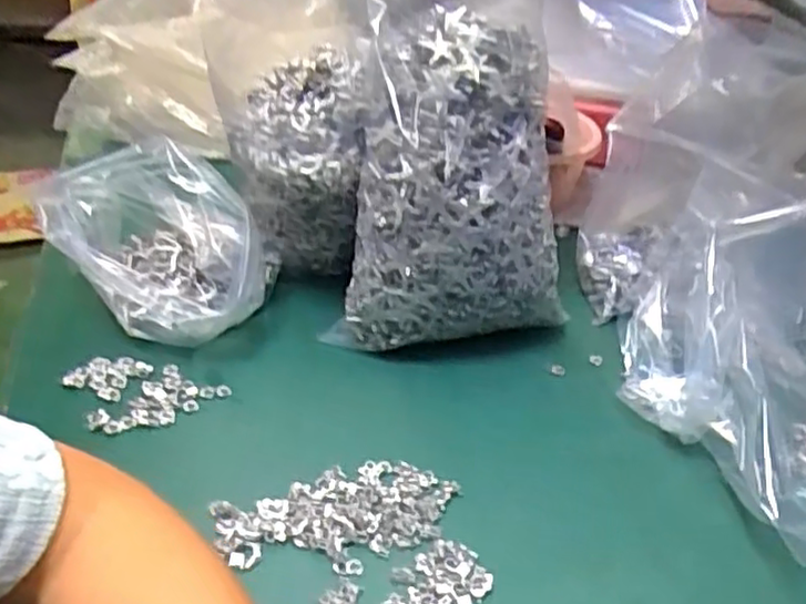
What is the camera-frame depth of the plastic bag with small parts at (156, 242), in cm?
54.7
